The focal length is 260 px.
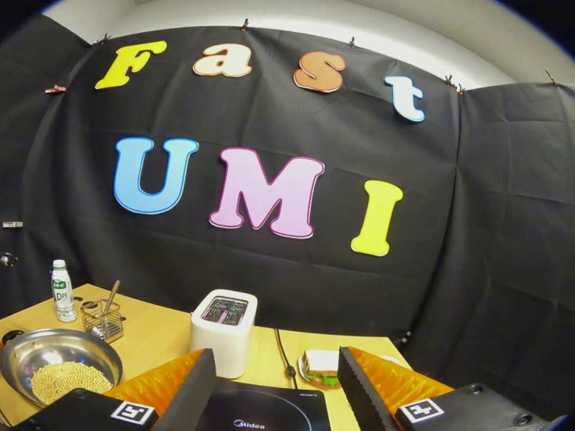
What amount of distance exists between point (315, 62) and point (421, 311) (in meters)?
1.322

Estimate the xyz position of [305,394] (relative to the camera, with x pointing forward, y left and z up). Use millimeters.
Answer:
(357, -40, -373)

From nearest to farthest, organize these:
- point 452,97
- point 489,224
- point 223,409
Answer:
1. point 223,409
2. point 489,224
3. point 452,97

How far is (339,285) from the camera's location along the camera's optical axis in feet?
2.925

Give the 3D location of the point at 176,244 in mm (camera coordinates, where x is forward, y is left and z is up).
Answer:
(834, 396, -112)

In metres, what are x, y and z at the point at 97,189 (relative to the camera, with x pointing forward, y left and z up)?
(0.758, 0.715, 0.136)

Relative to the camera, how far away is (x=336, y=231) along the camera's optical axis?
896 mm

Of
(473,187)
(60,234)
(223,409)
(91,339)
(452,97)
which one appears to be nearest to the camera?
(223,409)

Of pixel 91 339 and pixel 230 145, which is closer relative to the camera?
pixel 91 339

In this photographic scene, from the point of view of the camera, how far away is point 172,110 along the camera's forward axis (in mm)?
830

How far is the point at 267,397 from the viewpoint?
0.340m

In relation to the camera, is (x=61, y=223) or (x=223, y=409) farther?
(x=61, y=223)

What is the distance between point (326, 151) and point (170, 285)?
80.1cm

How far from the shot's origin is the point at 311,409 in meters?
0.311

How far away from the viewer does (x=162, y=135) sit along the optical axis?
0.825m

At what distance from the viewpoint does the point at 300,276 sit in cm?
87.7

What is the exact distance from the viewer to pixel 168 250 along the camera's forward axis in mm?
830

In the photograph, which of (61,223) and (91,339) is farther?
(61,223)

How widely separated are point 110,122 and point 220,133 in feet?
1.543

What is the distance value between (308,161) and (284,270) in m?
0.450

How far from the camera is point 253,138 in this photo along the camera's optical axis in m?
0.875

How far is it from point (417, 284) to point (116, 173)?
130.7 cm

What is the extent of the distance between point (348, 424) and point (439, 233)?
36.14 inches
